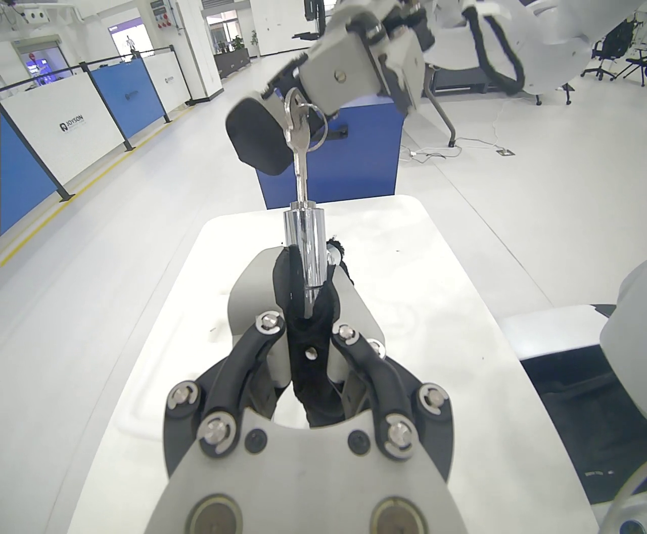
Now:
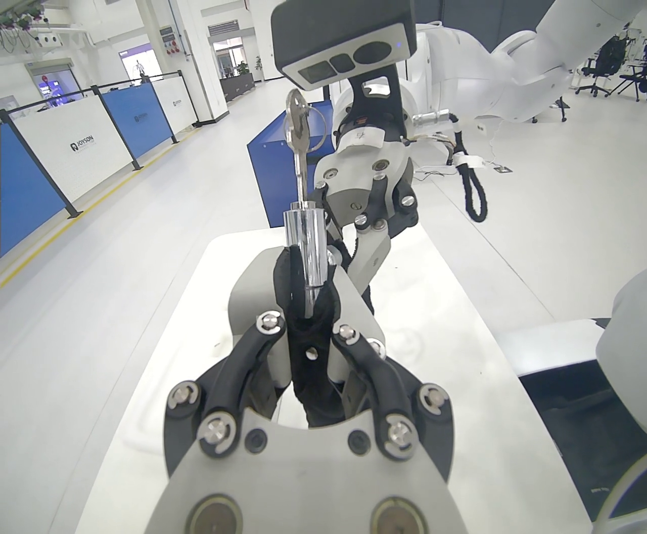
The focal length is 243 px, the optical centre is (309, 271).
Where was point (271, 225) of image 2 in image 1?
[267, 207]
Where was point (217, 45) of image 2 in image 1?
[210, 18]
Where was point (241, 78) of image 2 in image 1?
[236, 53]
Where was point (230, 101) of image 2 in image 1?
[224, 78]
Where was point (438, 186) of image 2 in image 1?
[440, 169]
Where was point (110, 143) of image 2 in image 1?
[101, 122]
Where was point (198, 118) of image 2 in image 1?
[191, 96]
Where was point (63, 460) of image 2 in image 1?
[63, 444]
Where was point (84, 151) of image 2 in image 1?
[73, 131]
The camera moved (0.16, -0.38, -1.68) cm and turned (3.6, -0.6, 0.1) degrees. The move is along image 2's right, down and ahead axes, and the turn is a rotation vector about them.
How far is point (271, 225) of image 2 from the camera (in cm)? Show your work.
In image 1: (267, 207)
Lens distortion: small
With the camera's turn undone = (267, 207) rotated by (-3.6, 0.6, -0.1) degrees = (270, 223)
Shift in y = 223 - 225 = -2 px, too small to triangulate
Estimated depth ≈ 81.6 cm
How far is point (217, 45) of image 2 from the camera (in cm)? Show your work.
In image 1: (210, 18)
Lens distortion: too large to triangulate
Estimated depth ≈ 540.6 cm
